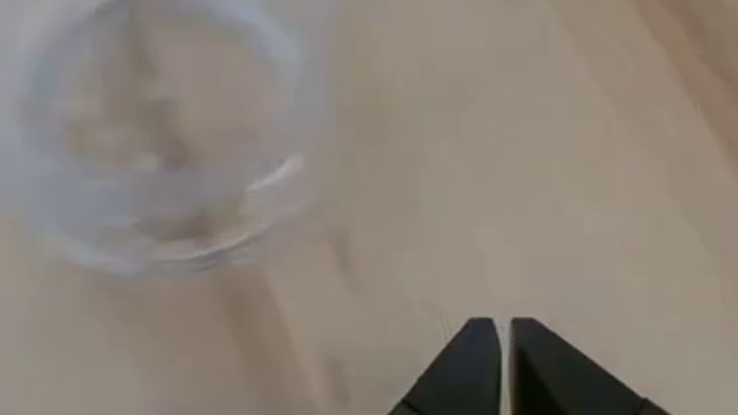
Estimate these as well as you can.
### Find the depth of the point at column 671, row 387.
about 4.9 in

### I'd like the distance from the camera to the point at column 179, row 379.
about 4.8 in

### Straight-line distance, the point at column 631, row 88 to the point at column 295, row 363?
about 3.9 in

